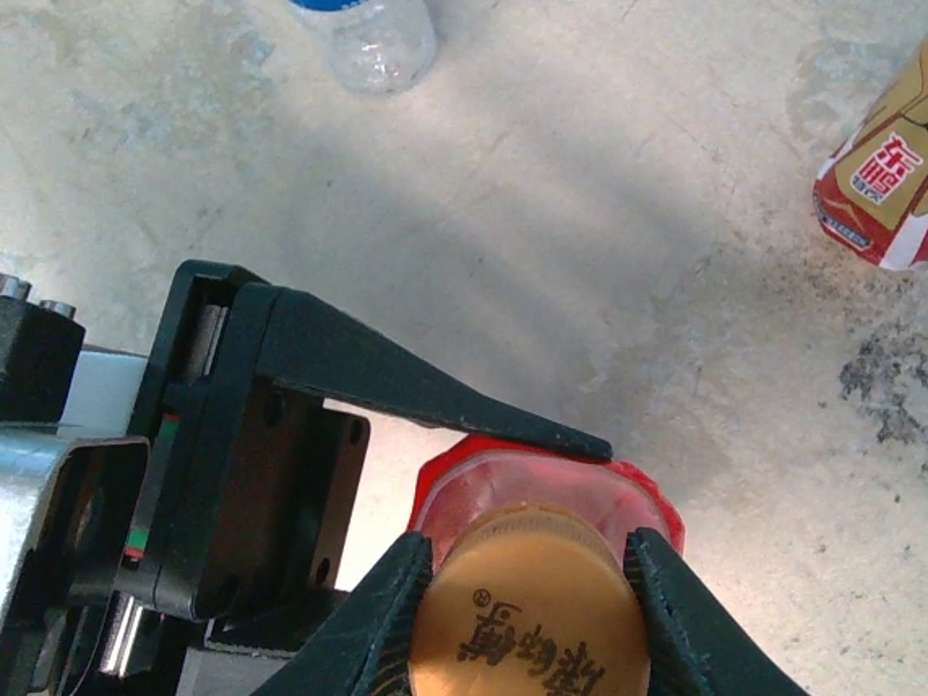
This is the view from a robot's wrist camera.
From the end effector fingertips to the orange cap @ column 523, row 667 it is 2 cm.
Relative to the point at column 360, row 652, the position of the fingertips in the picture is higher.
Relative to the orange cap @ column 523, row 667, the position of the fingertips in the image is higher.
